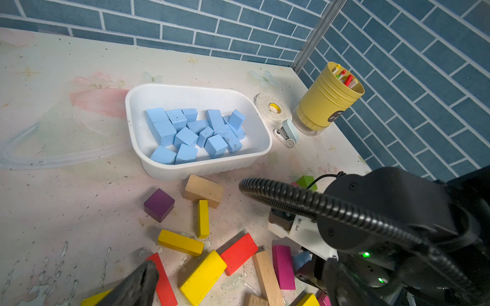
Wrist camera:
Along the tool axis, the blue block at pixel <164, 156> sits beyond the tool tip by 7.4 inches.
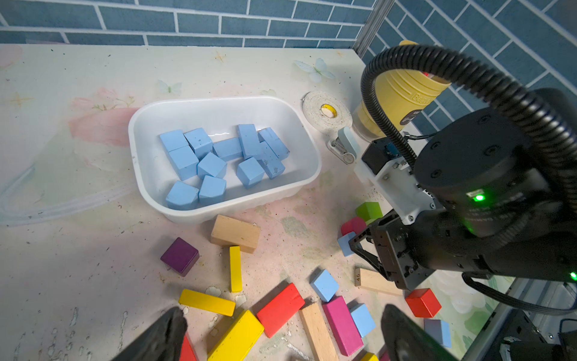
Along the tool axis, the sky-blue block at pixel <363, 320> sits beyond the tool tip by 4.4 inches.
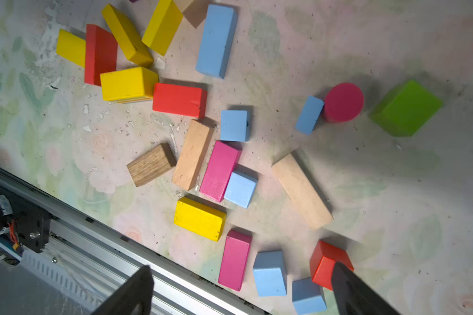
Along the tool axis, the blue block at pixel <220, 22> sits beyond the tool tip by 6.6 inches.
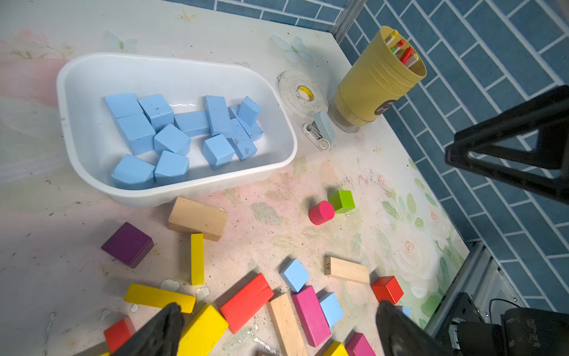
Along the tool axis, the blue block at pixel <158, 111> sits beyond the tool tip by 8.0 inches.
